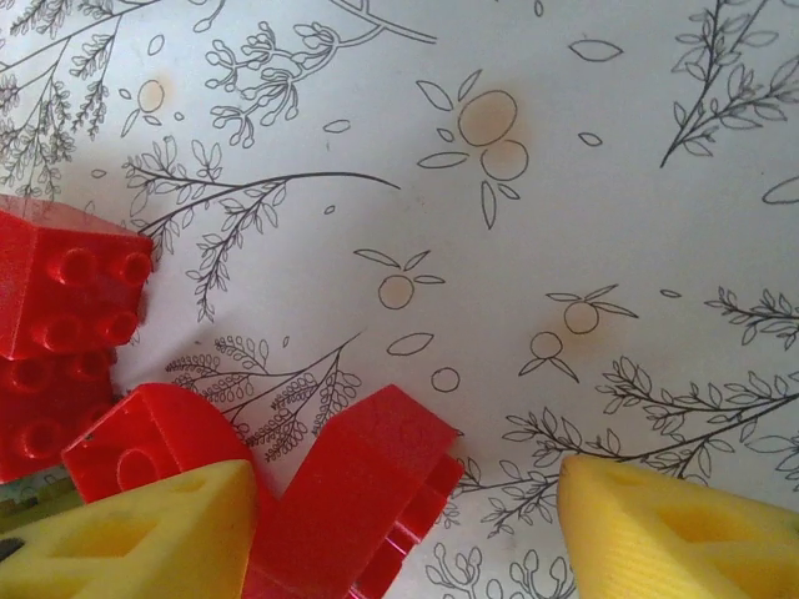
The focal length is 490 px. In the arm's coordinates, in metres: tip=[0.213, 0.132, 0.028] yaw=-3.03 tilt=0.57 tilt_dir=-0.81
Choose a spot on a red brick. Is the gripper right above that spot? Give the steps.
Red brick: pixel (370, 467)
Going straight down, the gripper lands at: (409, 484)
Gap right in the picture ≈ -0.002 m
Gap up in the picture ≈ 0.007 m
Picture right, in the arm's axes = (cos(yaw), sin(yaw)) = (cos(-3.03), sin(-3.03)) = (-0.994, -0.111)
Picture up, in the arm's axes = (-sin(yaw), cos(yaw)) = (0.111, -0.994)
Move = gap right × picture right + gap up × picture up = -0.002 × (-0.994, -0.111) + 0.007 × (0.111, -0.994) = (0.003, -0.007) m
Target = tip + move = (0.213, 0.132) + (0.003, -0.007) = (0.216, 0.125) m
Length of the move = √(0.003² + (-0.007)²) = 0.008 m
Lined up (within 0.02 m)? 0.008 < 0.02, so yes
